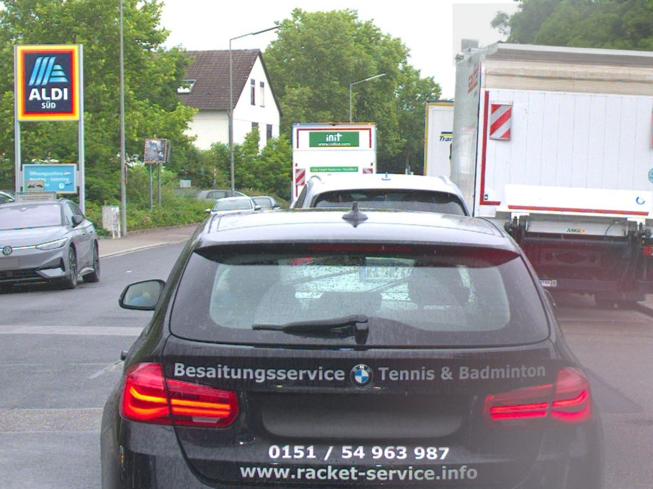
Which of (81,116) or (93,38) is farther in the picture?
(93,38)

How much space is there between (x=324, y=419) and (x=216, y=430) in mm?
344

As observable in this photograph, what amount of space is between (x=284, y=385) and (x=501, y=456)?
0.72 metres

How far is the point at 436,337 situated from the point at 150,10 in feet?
215

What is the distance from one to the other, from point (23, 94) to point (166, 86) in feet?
20.3

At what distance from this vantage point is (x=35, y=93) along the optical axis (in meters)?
59.2

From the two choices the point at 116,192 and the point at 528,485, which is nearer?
the point at 528,485

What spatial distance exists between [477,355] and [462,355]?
0.08 m

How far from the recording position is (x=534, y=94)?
2225cm

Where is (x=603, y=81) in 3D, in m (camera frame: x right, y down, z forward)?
(3.40, -1.99, 22.22)

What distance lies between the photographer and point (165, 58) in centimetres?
6986

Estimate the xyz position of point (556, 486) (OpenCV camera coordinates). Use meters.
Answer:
(0.72, 0.75, 5.72)

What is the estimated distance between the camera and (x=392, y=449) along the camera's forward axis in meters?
5.68

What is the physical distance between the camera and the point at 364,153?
46975 millimetres

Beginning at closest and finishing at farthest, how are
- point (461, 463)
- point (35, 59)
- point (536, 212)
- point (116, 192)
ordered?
point (461, 463) < point (536, 212) < point (35, 59) < point (116, 192)

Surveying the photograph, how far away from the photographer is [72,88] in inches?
2334

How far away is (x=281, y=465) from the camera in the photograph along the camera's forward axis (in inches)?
223

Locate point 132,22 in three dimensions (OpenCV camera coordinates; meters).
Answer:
(-7.32, -8.35, 68.69)

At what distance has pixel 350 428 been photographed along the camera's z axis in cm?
569

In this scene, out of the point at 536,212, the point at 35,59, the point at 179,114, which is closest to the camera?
the point at 536,212

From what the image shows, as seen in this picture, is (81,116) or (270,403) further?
(81,116)

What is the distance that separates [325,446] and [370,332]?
697 millimetres

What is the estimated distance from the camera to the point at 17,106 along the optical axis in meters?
71.1
